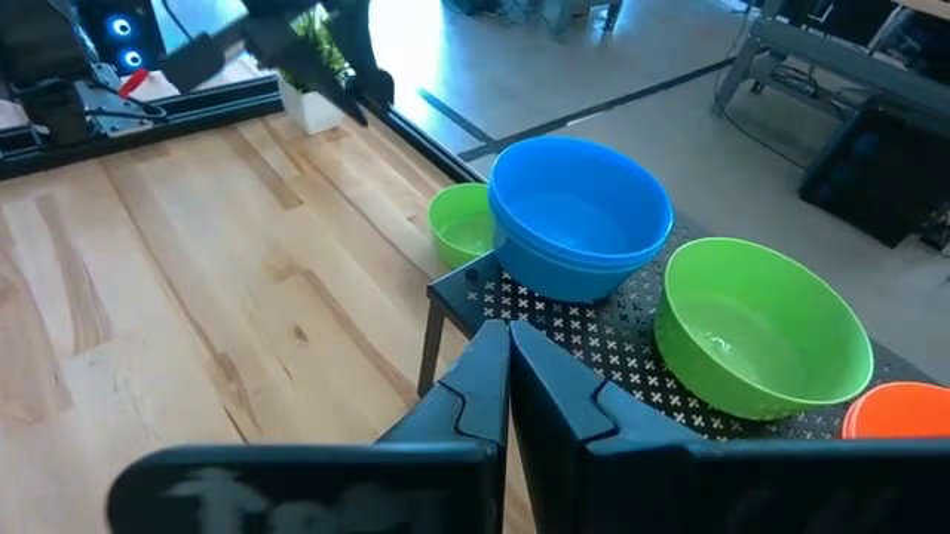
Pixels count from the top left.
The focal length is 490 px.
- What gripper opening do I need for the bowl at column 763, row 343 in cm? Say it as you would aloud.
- twelve centimetres
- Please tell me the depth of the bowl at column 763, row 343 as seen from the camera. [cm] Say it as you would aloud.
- thirty-two centimetres
